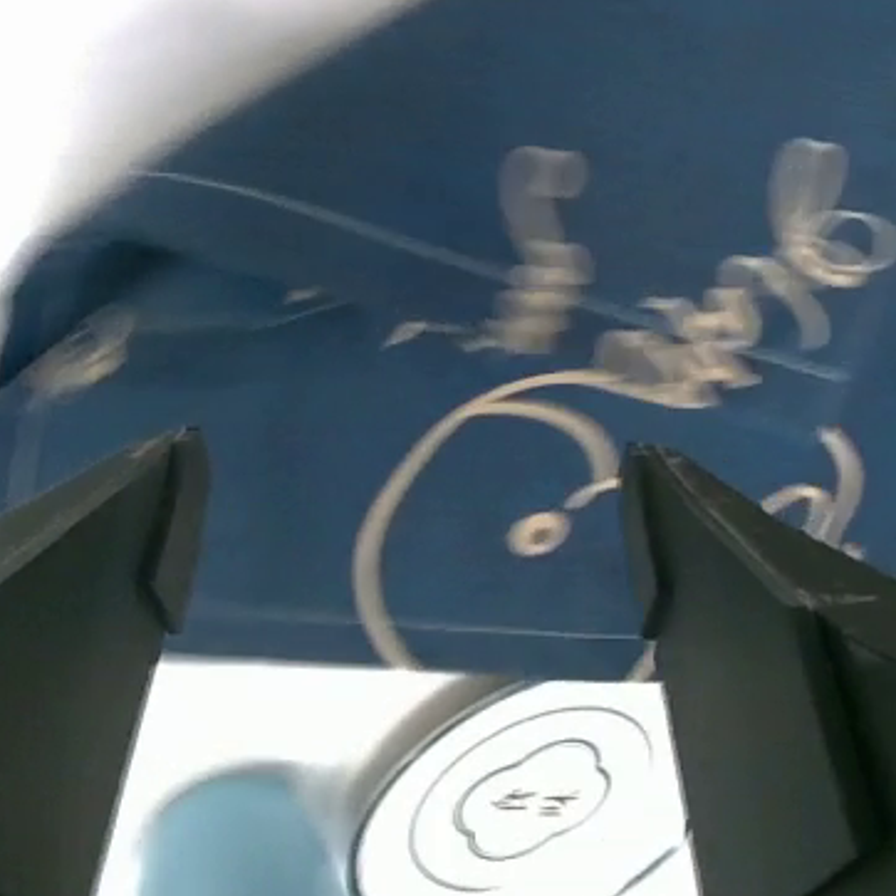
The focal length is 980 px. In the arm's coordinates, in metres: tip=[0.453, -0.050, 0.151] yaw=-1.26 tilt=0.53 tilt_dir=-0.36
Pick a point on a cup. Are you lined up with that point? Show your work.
Cup: pixel (226, 867)
Spot straight below the gripper: (258, 198)
Gap right in the picture ≈ -0.035 m
Gap up in the picture ≈ -0.225 m
Picture right, in the arm's axes = (cos(yaw), sin(yaw)) = (cos(-1.26), sin(-1.26)) = (0.306, -0.952)
Picture up, in the arm's axes = (-sin(yaw), cos(yaw)) = (0.952, 0.306)
Move = gap right * picture right + gap up * picture up = -0.035 * (0.306, -0.952) + (-0.225) * (0.952, 0.306) = (-0.225, -0.036) m
Goal = tip + move = (0.453, -0.050) + (-0.225, -0.036) = (0.228, -0.086) m
Distance to move = sqrt((-0.225)^2 + (-0.036)^2) = 0.228 m
Lined up (within 0.02 m)? 0.228 >= 0.02, so no
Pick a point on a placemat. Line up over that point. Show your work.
Placemat: pixel (694, 122)
Spot straight below the gripper: (258, 198)
Gap right in the picture ≈ 0.131 m
Gap up in the picture ≈ 0.012 m
Picture right, in the arm's axes = (cos(yaw), sin(yaw)) = (cos(-1.26), sin(-1.26)) = (0.306, -0.952)
Picture up, in the arm's axes = (-sin(yaw), cos(yaw)) = (0.952, 0.306)
Move = gap right * picture right + gap up * picture up = 0.131 * (0.306, -0.952) + 0.012 * (0.952, 0.306) = (0.052, -0.121) m
Goal = tip + move = (0.453, -0.050) + (0.052, -0.121) = (0.505, -0.171) m
Distance to move = sqrt(0.052^2 + (-0.121)^2) = 0.132 m
Lined up already (within 0.02 m)? 0.132 >= 0.02, so no
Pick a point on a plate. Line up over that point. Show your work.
Plate: pixel (521, 827)
Spot straight below the gripper: (258, 198)
Gap right in the picture ≈ 0.096 m
Gap up in the picture ≈ -0.312 m
Picture right, in the arm's axes = (cos(yaw), sin(yaw)) = (cos(-1.26), sin(-1.26)) = (0.306, -0.952)
Picture up, in the arm's axes = (-sin(yaw), cos(yaw)) = (0.952, 0.306)
Move = gap right * picture right + gap up * picture up = 0.096 * (0.306, -0.952) + (-0.312) * (0.952, 0.306) = (-0.268, -0.187) m
Goal = tip + move = (0.453, -0.050) + (-0.268, -0.187) = (0.185, -0.237) m
Distance to move = sqrt((-0.268)^2 + (-0.187)^2) = 0.327 m
Lined up already (within 0.02 m)? 0.327 >= 0.02, so no
